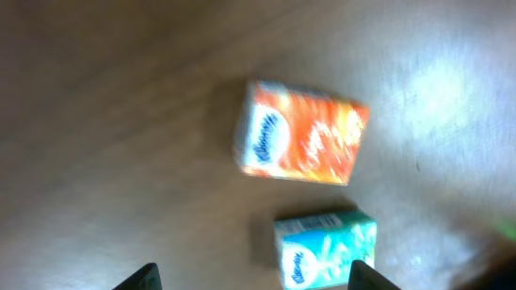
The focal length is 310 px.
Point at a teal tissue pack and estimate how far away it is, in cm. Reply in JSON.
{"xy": [324, 249], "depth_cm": 22.2}
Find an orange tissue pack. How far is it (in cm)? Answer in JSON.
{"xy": [301, 132], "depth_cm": 18.2}
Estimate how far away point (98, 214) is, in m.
0.206
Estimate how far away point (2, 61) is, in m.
0.161
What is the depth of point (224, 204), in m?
0.223
